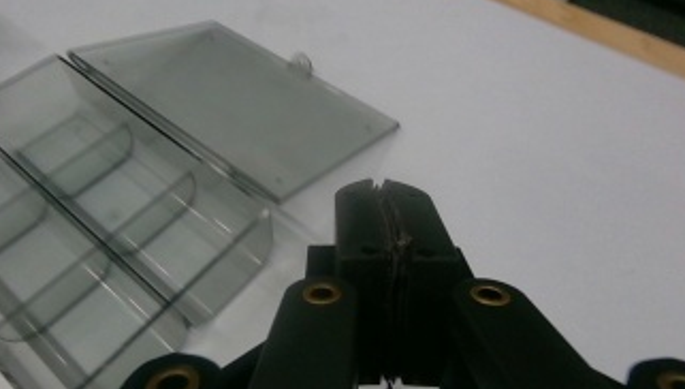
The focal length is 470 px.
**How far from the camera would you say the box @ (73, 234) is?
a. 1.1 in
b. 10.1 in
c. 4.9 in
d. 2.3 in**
b

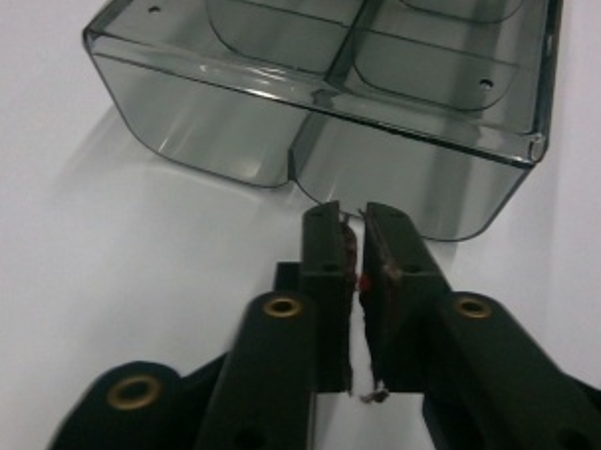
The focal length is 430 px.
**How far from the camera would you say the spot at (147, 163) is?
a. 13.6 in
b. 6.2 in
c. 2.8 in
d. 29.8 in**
b

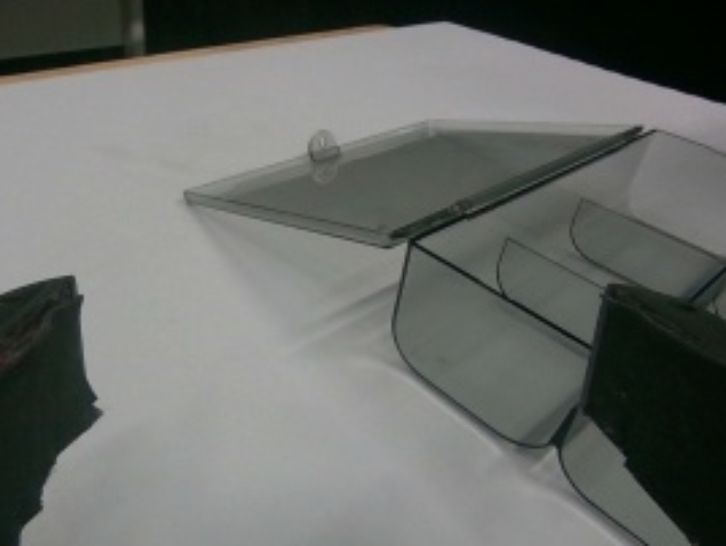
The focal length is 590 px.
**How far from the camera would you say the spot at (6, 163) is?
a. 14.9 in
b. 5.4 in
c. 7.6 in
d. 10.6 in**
d

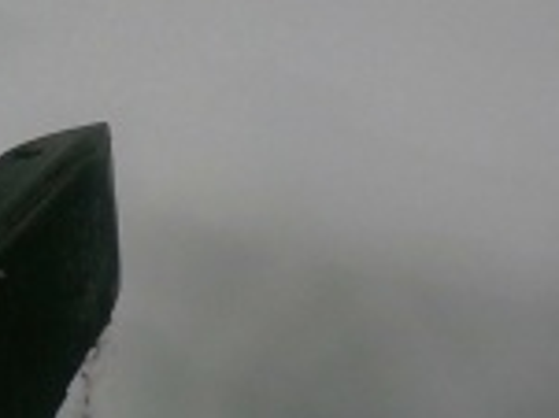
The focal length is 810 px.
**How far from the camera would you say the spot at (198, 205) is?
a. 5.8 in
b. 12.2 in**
a

